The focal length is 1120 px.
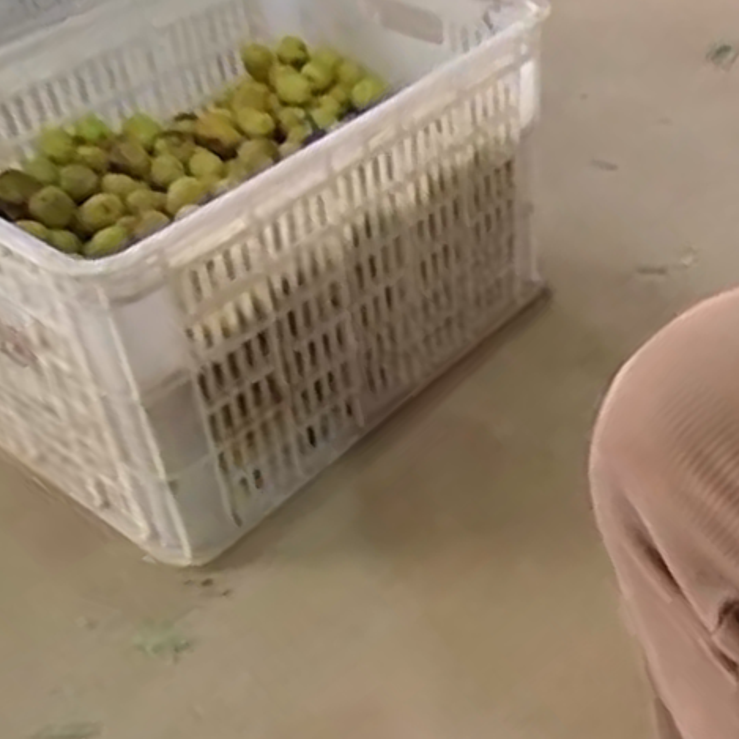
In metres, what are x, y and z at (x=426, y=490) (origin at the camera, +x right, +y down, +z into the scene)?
(0.051, 0.107, 0.979)

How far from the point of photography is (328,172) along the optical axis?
0.886 m

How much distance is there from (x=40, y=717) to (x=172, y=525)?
179mm

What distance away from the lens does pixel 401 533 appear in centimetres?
93.7

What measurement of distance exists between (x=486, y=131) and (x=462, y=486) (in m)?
0.325

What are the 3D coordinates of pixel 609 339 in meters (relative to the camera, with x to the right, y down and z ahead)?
(0.257, -0.032, 1.179)

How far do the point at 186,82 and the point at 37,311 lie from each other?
16.38 inches

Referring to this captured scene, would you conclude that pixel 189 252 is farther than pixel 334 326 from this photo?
No

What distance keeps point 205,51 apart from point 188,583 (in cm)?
59.0

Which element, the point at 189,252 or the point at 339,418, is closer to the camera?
the point at 189,252

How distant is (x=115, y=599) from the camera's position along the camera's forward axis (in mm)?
953

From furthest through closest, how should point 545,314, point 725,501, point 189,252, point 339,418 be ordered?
point 545,314 → point 339,418 → point 189,252 → point 725,501

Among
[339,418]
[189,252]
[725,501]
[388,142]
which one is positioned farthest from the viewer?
[339,418]

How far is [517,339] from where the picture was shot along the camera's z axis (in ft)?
3.812

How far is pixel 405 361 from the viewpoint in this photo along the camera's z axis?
3.527 ft

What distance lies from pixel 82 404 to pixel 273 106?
1.471 feet

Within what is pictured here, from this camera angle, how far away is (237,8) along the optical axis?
1.272 metres

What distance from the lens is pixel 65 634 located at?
93.1 centimetres

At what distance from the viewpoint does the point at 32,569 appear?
1002mm

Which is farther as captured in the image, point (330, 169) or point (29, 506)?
point (29, 506)

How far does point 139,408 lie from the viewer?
0.850m

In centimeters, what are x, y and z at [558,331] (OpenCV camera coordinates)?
(20.3, -4.0, 118.2)

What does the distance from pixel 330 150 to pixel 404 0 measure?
0.410 meters
